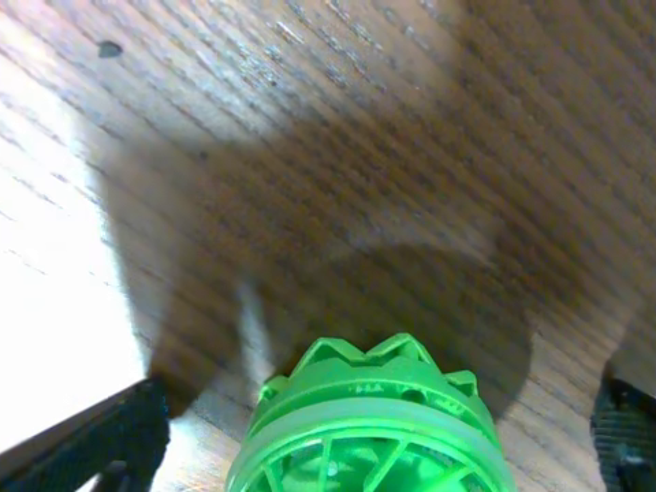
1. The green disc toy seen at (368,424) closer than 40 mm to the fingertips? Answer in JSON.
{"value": true}
